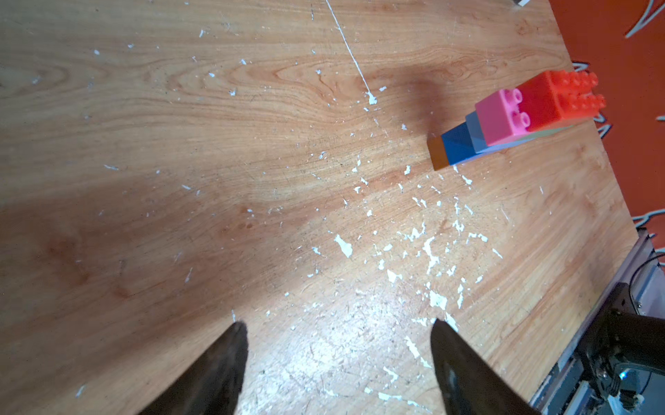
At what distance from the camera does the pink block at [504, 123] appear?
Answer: 6.4 inches
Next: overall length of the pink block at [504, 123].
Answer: 1.4 inches
